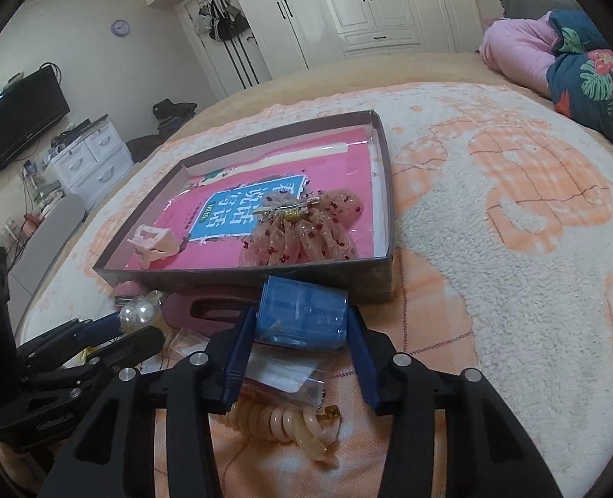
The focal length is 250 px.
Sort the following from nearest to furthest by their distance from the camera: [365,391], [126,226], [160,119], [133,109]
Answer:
[365,391] → [126,226] → [133,109] → [160,119]

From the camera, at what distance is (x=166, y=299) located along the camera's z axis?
15.3cm

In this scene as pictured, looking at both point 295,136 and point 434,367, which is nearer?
point 434,367

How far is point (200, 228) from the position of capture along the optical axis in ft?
0.802

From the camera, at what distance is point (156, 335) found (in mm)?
122

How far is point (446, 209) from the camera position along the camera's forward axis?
161 millimetres

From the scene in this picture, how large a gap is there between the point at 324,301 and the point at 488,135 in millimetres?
279

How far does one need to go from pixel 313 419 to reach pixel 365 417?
2.5 cm

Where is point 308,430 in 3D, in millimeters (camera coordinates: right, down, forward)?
(1, 70, 78)

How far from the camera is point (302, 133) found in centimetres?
28.8

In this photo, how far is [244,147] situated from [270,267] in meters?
0.253

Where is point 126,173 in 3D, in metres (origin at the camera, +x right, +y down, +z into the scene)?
(-1.184, -0.503, 1.273)

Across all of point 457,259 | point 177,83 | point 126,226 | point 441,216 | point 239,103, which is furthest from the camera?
point 177,83

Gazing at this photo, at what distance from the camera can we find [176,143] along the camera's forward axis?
660 millimetres

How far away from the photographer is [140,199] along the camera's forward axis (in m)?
0.399

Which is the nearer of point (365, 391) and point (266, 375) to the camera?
point (365, 391)

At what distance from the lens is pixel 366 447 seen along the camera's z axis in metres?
0.078

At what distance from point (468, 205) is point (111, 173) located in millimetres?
1745

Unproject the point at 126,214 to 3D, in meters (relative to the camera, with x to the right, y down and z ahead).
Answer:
(-0.333, -0.064, 0.372)

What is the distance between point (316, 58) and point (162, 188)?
8.021 feet

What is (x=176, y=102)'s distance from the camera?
82.44 inches

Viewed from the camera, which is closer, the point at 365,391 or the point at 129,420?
the point at 129,420

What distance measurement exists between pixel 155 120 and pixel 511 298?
267.9 cm
